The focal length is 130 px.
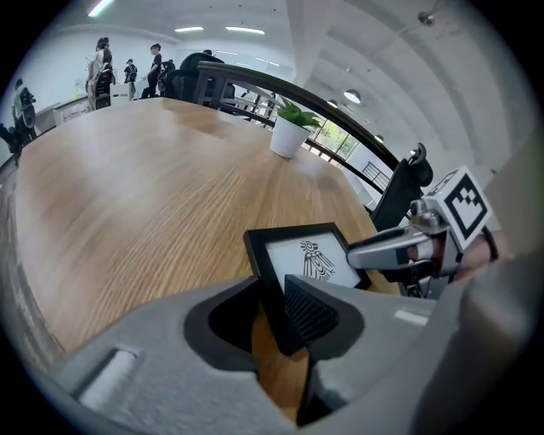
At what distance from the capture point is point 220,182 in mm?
178

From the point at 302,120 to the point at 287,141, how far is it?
68 millimetres

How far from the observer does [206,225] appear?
0.408ft

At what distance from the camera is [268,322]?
0.093m

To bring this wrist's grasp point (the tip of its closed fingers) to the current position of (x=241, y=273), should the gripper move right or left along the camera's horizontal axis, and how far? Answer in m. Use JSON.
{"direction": "left", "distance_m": 0.035}

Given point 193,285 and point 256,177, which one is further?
point 256,177

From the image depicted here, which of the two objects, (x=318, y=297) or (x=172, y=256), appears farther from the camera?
(x=172, y=256)

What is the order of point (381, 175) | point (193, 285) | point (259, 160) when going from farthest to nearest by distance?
point (381, 175)
point (259, 160)
point (193, 285)

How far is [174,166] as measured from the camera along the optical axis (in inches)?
6.33

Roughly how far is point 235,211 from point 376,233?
14.28 inches

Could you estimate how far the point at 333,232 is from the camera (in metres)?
0.183

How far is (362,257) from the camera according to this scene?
0.424 ft

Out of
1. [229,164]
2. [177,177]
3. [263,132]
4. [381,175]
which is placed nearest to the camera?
[177,177]

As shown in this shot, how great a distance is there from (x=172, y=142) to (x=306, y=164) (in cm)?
38.0

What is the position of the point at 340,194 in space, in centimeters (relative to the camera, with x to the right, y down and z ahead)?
(20.2, -5.7, 35.0)

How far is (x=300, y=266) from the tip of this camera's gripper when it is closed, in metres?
0.028

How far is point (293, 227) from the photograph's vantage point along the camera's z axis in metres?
0.148

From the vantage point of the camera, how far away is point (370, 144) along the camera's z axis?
0.587m

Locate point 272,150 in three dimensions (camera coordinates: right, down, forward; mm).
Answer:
(1, -190, 359)

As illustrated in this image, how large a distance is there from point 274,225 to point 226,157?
0.171 meters

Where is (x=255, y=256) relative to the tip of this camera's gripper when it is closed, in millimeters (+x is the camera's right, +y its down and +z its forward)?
(-24, -13, 8)

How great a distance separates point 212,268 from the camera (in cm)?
10.0

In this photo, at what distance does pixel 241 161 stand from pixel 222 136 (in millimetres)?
137

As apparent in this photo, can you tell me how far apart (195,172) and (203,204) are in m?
0.067

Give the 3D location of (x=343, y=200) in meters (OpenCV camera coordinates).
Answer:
(0.204, -0.041, 0.336)

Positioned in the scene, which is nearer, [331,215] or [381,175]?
[331,215]

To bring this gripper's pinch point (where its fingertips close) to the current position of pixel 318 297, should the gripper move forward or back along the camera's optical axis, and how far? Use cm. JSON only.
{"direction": "back", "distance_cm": 4.7}
